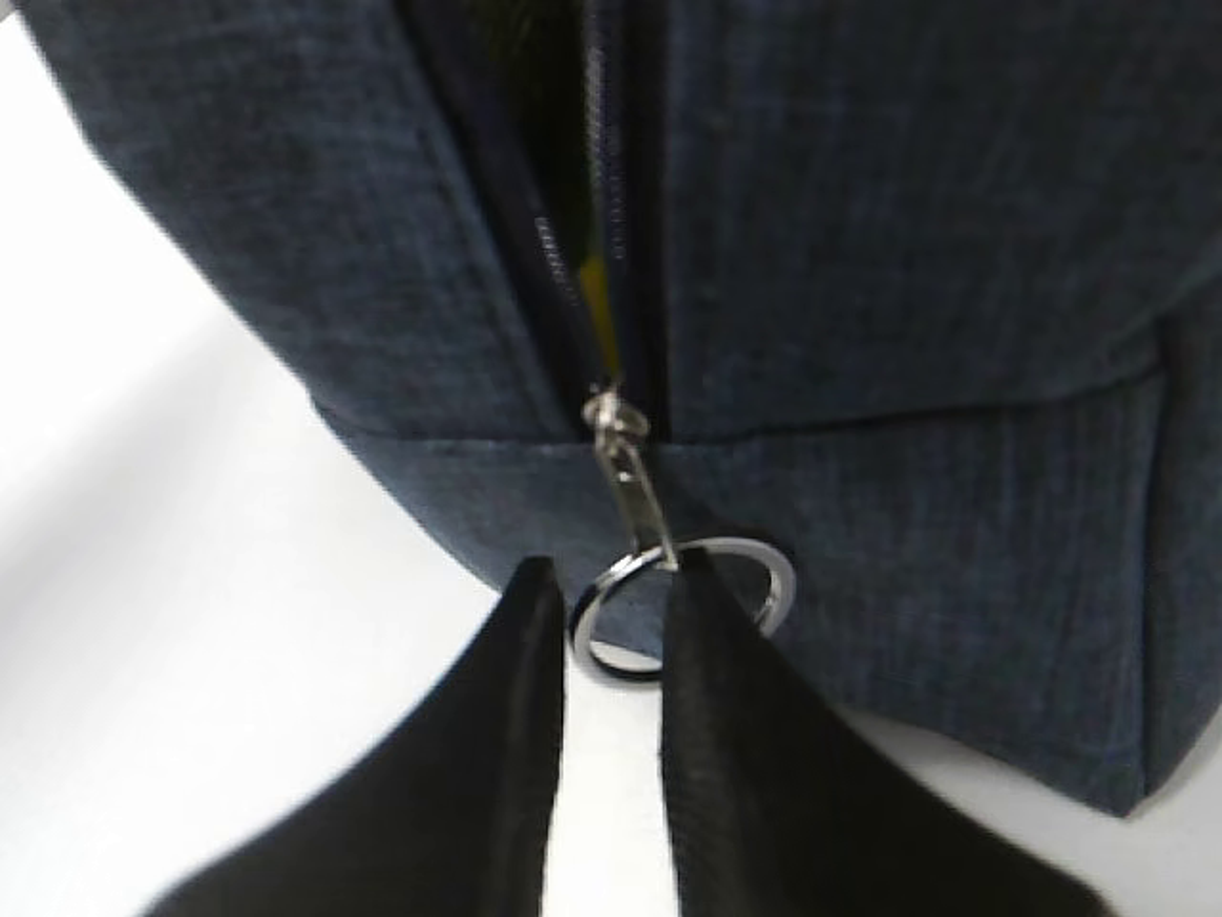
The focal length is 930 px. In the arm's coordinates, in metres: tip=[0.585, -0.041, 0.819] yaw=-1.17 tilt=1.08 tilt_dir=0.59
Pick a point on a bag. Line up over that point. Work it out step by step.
Bag: at (905, 234)
Spot straight below the gripper: (721, 757)
Error right in the picture ≈ 0.043 m
Error up in the picture ≈ 0.005 m
Picture right, in the arm's axes = (cos(yaw), sin(yaw)) = (cos(-1.17), sin(-1.17)) = (0.390, -0.921)
Picture up, in the arm's axes = (-sin(yaw), cos(yaw)) = (0.921, 0.390)
Move = error right × picture right + error up × picture up = 0.043 × (0.390, -0.921) + 0.005 × (0.921, 0.390) = (0.021, -0.038) m
Goal = tip + move = (0.585, -0.041) + (0.021, -0.038) = (0.606, -0.079) m
Length of the move = √(0.021² + (-0.038)²) = 0.043 m
Lined up to begin with (within 0.02 m)? 0.043 ≥ 0.02, so no
